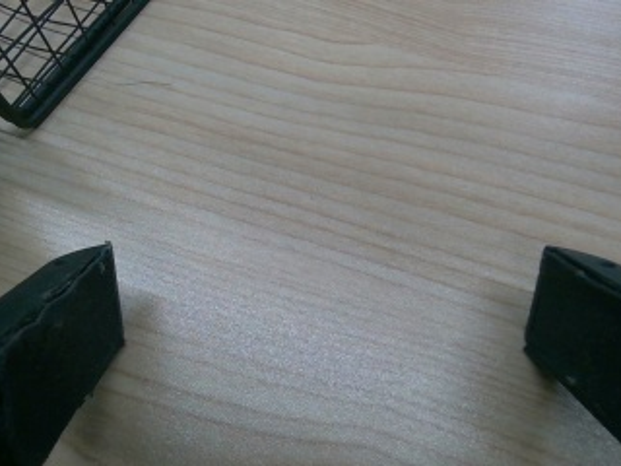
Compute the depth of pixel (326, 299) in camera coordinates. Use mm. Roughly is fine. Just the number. 101
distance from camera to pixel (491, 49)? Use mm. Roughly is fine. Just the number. 141
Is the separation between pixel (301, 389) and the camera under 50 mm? no
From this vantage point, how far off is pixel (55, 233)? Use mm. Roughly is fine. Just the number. 106
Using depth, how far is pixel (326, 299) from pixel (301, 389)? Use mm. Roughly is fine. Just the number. 21
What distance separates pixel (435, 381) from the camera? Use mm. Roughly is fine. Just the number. 94
